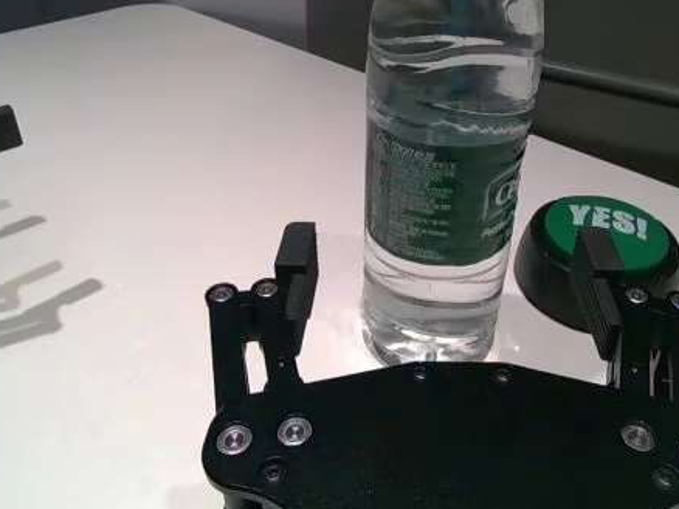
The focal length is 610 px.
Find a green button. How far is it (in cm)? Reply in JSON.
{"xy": [641, 238], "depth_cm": 28.7}
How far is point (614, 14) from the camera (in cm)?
80.1
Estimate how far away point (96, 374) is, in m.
0.266
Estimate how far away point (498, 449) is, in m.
0.101
